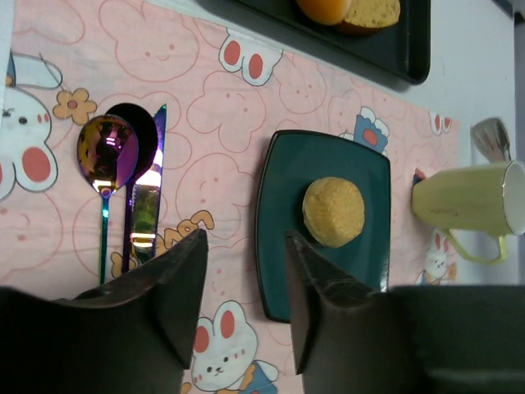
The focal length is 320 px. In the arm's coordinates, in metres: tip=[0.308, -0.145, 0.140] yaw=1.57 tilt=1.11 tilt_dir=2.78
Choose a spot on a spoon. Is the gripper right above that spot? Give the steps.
Spoon: pixel (108, 144)
Going straight down, the gripper lands at: (160, 235)
Gap right in the image: about -0.046 m
Gap up in the image: about 0.059 m
Image right, in the arm's axes = (cos(yaw), sin(yaw)) = (cos(1.57), sin(1.57)) = (0.001, 1.000)
Image up, in the arm's axes = (-sin(yaw), cos(yaw)) = (-1.000, 0.001)
Move = gap right * image right + gap up * image up = -0.046 * (0.001, 1.000) + 0.059 * (-1.000, 0.001) = (-0.059, -0.046) m
Target = tip + move = (0.308, -0.145) + (-0.059, -0.046) = (0.249, -0.191) m
Length of the move = sqrt((-0.059)^2 + (-0.046)^2) = 0.075 m
Lined up (within 0.02 m)? 0.075 >= 0.02, so no
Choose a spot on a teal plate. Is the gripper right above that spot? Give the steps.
Teal plate: pixel (301, 158)
Going straight down, the gripper lands at: (160, 235)
Gap right in the image: about 0.124 m
Gap up in the image: about 0.073 m
Image right, in the arm's axes = (cos(yaw), sin(yaw)) = (cos(1.57), sin(1.57)) = (0.001, 1.000)
Image up, in the arm's axes = (-sin(yaw), cos(yaw)) = (-1.000, 0.001)
Move = gap right * image right + gap up * image up = 0.124 * (0.001, 1.000) + 0.073 * (-1.000, 0.001) = (-0.073, 0.124) m
Target = tip + move = (0.308, -0.145) + (-0.073, 0.124) = (0.235, -0.021) m
Length of the move = sqrt((-0.073)^2 + 0.124^2) = 0.144 m
Lined up (within 0.02 m)? 0.144 >= 0.02, so no
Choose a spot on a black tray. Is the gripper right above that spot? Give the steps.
Black tray: pixel (398, 48)
Going straight down, the gripper lands at: (160, 235)
Gap right in the image: about 0.308 m
Gap up in the image: about 0.250 m
Image right, in the arm's axes = (cos(yaw), sin(yaw)) = (cos(1.57), sin(1.57)) = (0.001, 1.000)
Image up, in the arm's axes = (-sin(yaw), cos(yaw)) = (-1.000, 0.001)
Move = gap right * image right + gap up * image up = 0.308 * (0.001, 1.000) + 0.250 * (-1.000, 0.001) = (-0.250, 0.308) m
Target = tip + move = (0.308, -0.145) + (-0.250, 0.308) = (0.058, 0.163) m
Length of the move = sqrt((-0.250)^2 + 0.308^2) = 0.397 m
Lined up (within 0.02 m)? 0.397 >= 0.02, so no
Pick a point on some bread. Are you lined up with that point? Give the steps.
Bread: pixel (332, 201)
Going straight down, the gripper lands at: (160, 235)
Gap right in the image: about 0.137 m
Gap up in the image: about 0.030 m
Image right, in the arm's axes = (cos(yaw), sin(yaw)) = (cos(1.57), sin(1.57)) = (0.001, 1.000)
Image up, in the arm's axes = (-sin(yaw), cos(yaw)) = (-1.000, 0.001)
Move = gap right * image right + gap up * image up = 0.137 * (0.001, 1.000) + 0.030 * (-1.000, 0.001) = (-0.030, 0.137) m
Target = tip + move = (0.308, -0.145) + (-0.030, 0.137) = (0.278, -0.008) m
Length of the move = sqrt((-0.030)^2 + 0.137^2) = 0.140 m
Lined up (within 0.02 m)? 0.140 >= 0.02, so no
